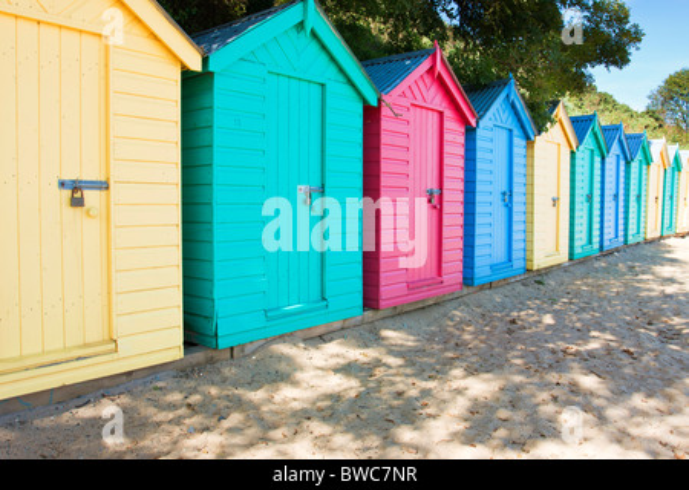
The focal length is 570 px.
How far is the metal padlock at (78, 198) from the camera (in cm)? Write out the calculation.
Edges: (77, 186), (77, 207)
True span ≈ 15.4 cm
Apparent span = 207 − 186 = 21 px
Depth = focal length × true span / apparent span = 570 × 15.4 / 21 = 418.0 cm
